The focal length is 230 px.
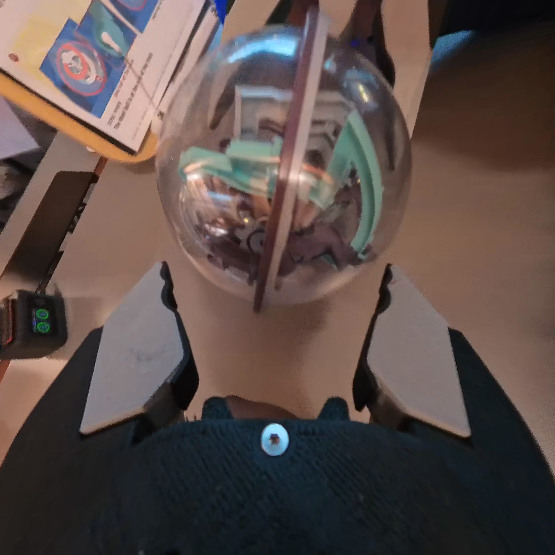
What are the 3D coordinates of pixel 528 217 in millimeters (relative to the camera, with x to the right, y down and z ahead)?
(219, -52, 203)

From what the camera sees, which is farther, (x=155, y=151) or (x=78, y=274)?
(x=78, y=274)

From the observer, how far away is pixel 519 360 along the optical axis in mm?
176

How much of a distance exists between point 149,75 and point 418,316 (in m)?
0.406

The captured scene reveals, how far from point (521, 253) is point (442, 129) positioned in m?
0.149

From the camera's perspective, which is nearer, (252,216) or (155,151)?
(252,216)

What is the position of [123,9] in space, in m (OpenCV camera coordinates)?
(-0.183, -0.319, 0.277)

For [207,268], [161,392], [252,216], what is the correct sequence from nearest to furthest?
[161,392], [252,216], [207,268]

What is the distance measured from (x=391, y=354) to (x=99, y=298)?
0.359m

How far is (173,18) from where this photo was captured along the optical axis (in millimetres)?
312

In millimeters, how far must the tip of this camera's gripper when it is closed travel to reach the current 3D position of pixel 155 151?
273

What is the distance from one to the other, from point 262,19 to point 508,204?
24.6cm

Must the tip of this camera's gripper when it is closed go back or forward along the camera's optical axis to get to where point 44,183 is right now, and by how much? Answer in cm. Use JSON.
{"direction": "forward", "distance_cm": 26.8}

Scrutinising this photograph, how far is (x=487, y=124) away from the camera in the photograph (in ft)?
0.774

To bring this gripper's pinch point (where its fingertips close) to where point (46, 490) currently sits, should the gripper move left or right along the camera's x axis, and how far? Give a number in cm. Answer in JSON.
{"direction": "left", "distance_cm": 4.5}

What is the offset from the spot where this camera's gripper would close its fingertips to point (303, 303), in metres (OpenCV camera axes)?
(0.027, 0.041, 0.080)

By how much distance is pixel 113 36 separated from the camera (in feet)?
0.894

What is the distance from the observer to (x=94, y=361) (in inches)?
2.78

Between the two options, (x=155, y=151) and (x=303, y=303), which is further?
(x=155, y=151)

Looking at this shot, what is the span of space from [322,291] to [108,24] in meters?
0.398

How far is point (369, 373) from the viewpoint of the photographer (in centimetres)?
6.8

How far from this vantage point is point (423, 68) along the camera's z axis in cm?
13.8

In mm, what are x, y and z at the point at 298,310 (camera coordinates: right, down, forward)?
(21, 33, 232)

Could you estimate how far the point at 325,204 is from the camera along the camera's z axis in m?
0.095

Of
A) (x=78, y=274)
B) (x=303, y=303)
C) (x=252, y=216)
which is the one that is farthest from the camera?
(x=78, y=274)

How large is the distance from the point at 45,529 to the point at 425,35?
241 millimetres

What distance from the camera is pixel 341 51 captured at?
0.097 metres
